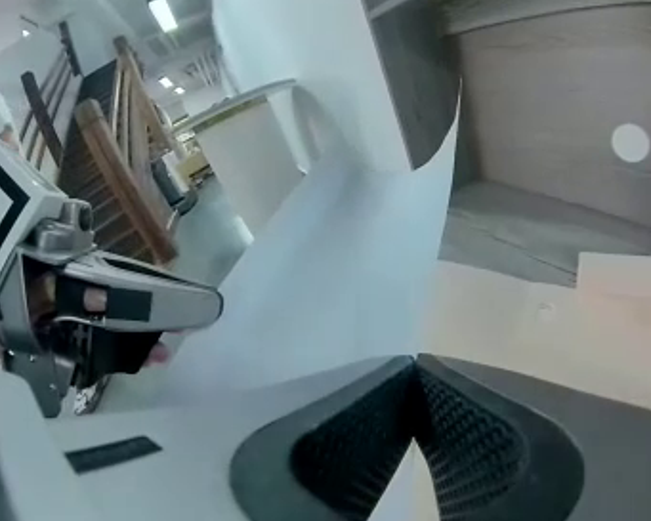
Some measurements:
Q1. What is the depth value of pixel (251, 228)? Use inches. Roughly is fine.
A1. 46 in

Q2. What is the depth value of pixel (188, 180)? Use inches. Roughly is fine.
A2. 63 in

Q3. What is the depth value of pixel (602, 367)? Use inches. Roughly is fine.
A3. 7 in

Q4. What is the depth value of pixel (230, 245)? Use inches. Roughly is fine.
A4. 91 in

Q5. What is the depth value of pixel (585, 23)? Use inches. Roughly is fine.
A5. 6 in

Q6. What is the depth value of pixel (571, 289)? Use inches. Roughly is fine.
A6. 9 in

